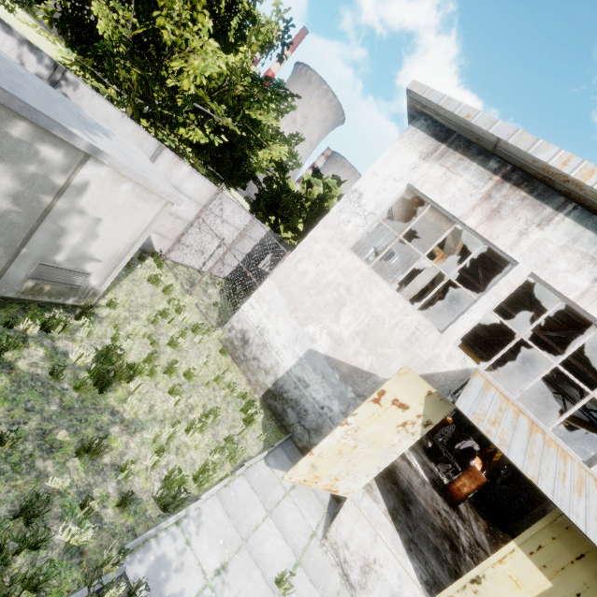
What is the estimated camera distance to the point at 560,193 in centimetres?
767

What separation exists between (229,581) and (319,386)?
5010 mm

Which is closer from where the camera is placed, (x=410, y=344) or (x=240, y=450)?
(x=240, y=450)

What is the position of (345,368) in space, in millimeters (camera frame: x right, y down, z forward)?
(1406, 2075, 8906)

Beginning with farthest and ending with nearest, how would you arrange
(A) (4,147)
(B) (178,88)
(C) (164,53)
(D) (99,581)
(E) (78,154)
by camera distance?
(B) (178,88), (C) (164,53), (E) (78,154), (A) (4,147), (D) (99,581)

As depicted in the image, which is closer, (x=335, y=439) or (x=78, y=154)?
(x=78, y=154)

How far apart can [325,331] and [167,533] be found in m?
6.05

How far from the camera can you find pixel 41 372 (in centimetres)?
513

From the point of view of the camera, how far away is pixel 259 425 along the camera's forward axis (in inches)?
338

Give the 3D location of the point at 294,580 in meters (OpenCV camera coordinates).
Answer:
(-0.08, 5.31, 5.63)

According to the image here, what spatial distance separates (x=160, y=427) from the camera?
573 centimetres

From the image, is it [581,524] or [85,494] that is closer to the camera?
[85,494]

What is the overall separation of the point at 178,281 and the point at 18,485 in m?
7.75

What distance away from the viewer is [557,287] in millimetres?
7320

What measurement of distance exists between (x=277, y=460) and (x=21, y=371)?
5909mm

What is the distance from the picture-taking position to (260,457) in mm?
7355

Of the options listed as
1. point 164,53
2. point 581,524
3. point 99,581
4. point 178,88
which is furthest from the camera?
point 178,88

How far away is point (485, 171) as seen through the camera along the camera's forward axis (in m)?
8.27

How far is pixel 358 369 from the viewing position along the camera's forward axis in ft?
28.7

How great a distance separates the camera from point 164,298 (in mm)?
10157

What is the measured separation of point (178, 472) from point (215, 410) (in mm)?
2051

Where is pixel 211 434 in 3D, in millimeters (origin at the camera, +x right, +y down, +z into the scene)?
(-2022, 3149, 6921)

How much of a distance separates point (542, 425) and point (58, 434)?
32.5ft
